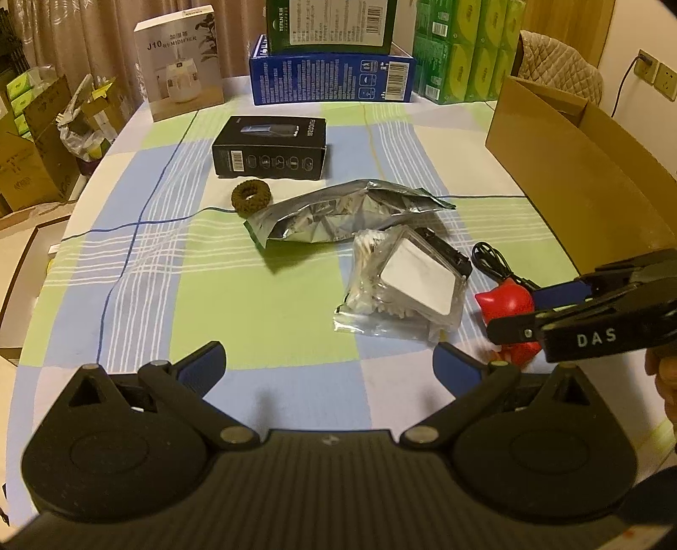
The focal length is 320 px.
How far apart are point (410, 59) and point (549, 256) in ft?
1.27

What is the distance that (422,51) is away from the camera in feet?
1.55

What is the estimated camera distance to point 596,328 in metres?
0.11

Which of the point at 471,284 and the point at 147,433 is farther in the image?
the point at 471,284

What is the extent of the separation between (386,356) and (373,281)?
6.1cm

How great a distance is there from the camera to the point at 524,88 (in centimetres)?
30.7

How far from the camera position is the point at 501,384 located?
7.8cm

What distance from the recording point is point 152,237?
294 mm

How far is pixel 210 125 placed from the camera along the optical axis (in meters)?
0.44

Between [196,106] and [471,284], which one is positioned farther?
[196,106]

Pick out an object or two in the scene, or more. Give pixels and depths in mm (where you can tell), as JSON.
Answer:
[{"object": "humidifier box", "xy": [182, 64], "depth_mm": 394}, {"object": "blue box", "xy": [332, 78], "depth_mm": 459}, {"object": "black box", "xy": [271, 146], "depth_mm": 322}, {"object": "open cardboard box", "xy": [584, 169], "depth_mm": 247}, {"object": "brown hair tie", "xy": [252, 196]}, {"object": "silver foil pouch", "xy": [339, 216], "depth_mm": 274}]

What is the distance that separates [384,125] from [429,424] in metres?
0.46

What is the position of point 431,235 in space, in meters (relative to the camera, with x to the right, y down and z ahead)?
(0.089, -0.029, 0.271)

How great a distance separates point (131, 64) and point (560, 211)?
1.70 meters

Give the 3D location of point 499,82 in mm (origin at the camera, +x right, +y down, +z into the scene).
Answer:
(377, -417, 546)

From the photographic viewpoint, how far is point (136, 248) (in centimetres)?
28.5

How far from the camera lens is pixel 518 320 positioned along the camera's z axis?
6.86 inches

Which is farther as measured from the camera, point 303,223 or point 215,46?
point 215,46
